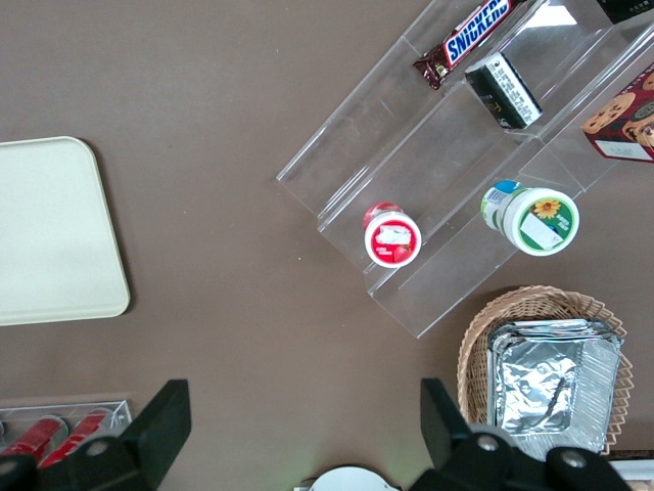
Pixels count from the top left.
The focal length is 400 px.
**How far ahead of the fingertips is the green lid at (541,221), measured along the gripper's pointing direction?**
16.9 cm

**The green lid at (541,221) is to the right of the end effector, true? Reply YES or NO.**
YES

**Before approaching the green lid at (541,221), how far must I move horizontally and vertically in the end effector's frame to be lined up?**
17.7 cm to the right, 5.2 cm up

